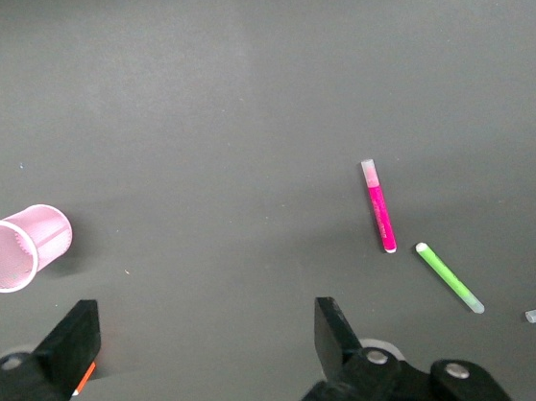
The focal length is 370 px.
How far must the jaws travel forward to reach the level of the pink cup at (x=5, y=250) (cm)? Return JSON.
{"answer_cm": 32.3}
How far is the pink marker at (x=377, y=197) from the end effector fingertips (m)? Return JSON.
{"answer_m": 0.391}
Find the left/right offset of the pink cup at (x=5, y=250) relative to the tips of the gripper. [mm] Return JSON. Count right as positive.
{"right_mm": -291}
